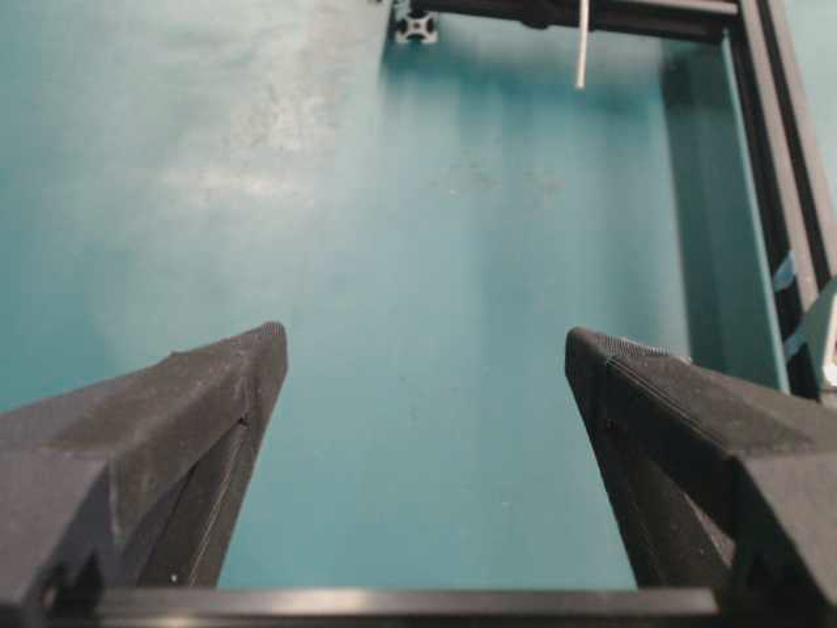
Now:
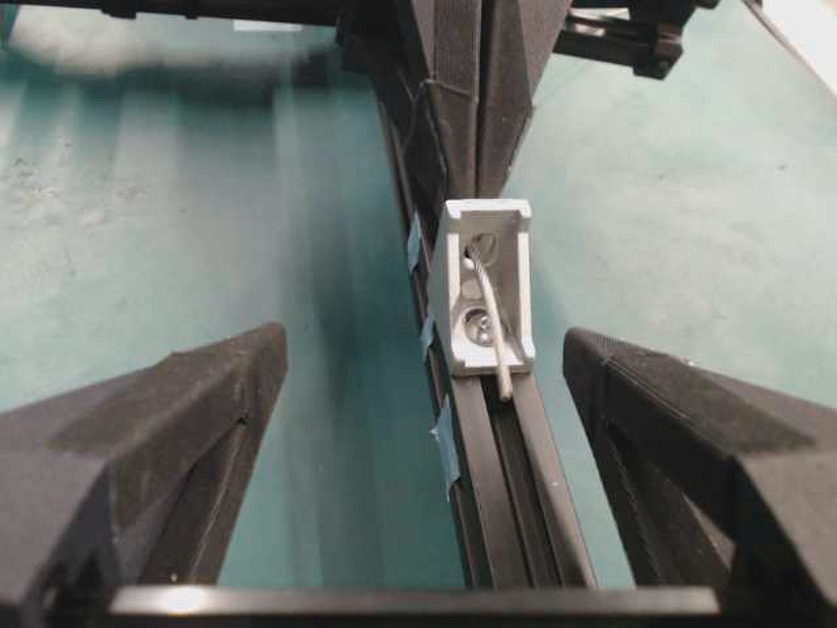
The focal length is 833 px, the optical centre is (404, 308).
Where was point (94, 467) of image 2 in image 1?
on the gripper
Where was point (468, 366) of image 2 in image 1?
[833, 386]
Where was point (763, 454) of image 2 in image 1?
on the gripper
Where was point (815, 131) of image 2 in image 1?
out of view
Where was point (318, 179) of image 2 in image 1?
[687, 186]
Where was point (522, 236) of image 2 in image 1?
out of view
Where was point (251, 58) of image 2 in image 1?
[628, 60]
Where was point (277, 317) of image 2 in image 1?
[663, 304]
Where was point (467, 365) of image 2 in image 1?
[832, 385]
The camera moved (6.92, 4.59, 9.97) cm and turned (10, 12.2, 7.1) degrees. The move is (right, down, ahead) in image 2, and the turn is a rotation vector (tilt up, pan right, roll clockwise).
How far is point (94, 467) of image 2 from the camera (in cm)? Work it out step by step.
In image 1: it moves with the camera, so can't triangulate
Estimated depth ≈ 9.0 cm
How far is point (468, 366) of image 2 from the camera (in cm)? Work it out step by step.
In image 1: (833, 386)
Lens distortion: small
Without the rotation = (833, 386) rotated by (-10, -12.2, -7.1) degrees = (650, 483)
Shift in x = 650 - 468 = 182 px
Pixels from centre = 650 - 404 = 246 px
Depth = (focal length * move right - pixels from centre * move ahead) / shift = (833 * 6.92 - 246 * 9.97) / 182 = (5764.36 - 2452.62) / 182 = 3311.74 / 182 = 18.2 cm
